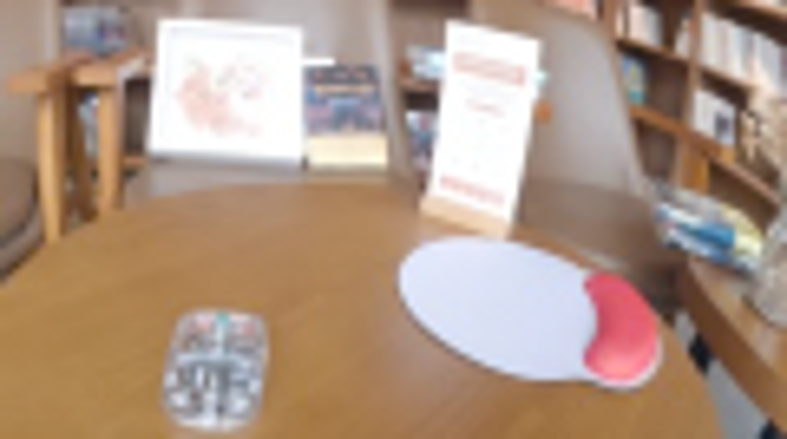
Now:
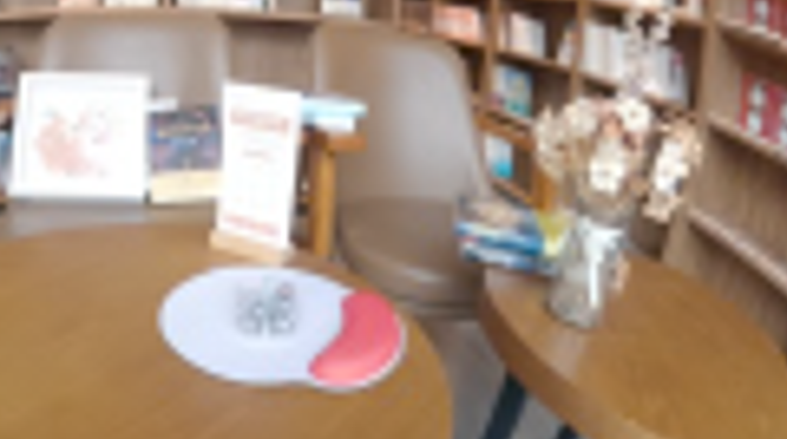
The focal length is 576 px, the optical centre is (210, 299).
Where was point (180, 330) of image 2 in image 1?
[429, 309]
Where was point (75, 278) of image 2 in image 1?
[276, 239]
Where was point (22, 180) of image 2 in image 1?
[162, 135]
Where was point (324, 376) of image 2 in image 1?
[602, 371]
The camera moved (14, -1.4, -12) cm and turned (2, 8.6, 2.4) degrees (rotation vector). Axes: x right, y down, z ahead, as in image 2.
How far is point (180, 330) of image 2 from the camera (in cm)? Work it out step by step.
Same point in image 1: (429, 309)
Lens distortion: too large to triangulate
Depth ≈ 58.5 cm
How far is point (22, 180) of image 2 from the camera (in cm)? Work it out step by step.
Same point in image 1: (162, 135)
Lens distortion: too large to triangulate
Depth ≈ 116.7 cm
